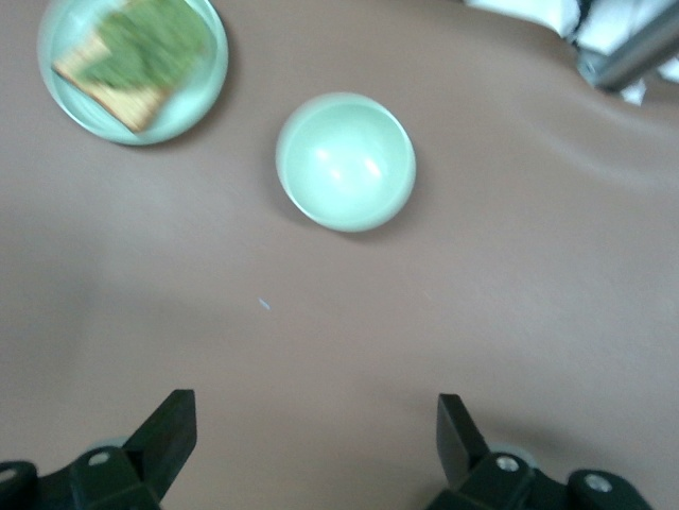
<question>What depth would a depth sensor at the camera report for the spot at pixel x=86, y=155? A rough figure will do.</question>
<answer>Close to 47 centimeters.</answer>
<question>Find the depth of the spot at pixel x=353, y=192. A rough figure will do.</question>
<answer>Its depth is about 46 centimeters.</answer>
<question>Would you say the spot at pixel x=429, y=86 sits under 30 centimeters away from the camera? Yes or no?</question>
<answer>No.</answer>
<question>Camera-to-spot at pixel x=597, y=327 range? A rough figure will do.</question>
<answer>The depth is 47 centimeters.</answer>
